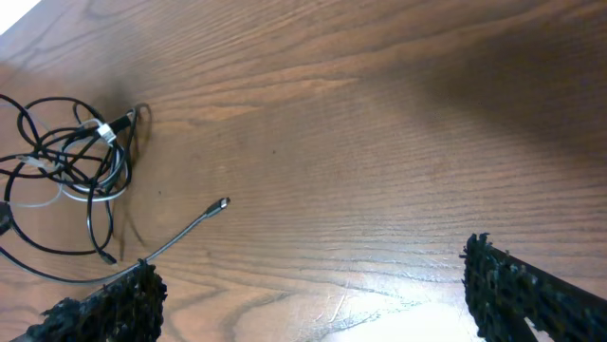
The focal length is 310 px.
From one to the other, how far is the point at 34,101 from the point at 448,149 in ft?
2.388

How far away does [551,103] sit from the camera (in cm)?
19.8

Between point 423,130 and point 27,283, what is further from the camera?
point 27,283

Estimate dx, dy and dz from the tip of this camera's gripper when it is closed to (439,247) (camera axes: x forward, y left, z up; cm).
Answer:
(13.0, -10.2, -2.2)

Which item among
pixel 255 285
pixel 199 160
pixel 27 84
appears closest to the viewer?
pixel 255 285

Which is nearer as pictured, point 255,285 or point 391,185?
point 391,185

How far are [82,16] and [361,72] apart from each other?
53.0 centimetres

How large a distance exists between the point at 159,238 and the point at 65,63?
1.306 feet

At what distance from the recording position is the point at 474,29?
0.224 m

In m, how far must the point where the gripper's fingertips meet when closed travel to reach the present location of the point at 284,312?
0.215

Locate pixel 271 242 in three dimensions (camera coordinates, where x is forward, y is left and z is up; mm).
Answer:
(297, 28, -70)

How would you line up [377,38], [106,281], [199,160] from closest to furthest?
[377,38] → [199,160] → [106,281]

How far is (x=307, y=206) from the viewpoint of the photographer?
0.921 ft

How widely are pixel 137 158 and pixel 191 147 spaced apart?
0.346 feet

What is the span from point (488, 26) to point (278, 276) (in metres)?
0.267

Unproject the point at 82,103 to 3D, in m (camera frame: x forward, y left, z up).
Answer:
(0.463, 0.330, 0.101)

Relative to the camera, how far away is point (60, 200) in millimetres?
509

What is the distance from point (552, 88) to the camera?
19.9 cm

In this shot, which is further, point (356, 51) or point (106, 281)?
point (106, 281)

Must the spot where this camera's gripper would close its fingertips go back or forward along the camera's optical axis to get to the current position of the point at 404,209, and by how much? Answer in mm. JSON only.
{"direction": "forward", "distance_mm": 144}

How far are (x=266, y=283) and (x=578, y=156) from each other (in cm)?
26.1

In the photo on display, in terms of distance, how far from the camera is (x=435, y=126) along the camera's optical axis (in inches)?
9.14

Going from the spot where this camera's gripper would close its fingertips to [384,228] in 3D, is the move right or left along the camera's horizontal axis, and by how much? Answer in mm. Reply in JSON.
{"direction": "right", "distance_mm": 67}

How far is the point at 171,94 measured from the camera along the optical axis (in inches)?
15.24

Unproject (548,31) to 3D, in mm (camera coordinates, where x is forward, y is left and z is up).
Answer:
(202, -164, 91)

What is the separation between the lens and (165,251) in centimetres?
37.2

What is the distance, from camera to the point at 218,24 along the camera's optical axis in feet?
1.165
